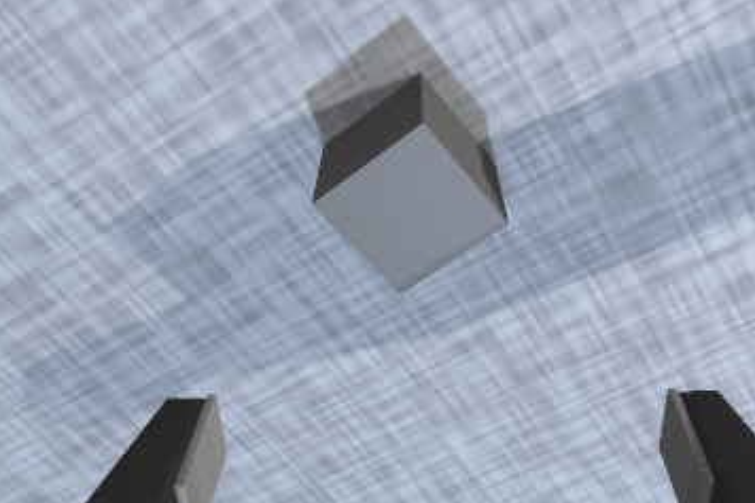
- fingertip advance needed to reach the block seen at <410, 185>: 96 millimeters
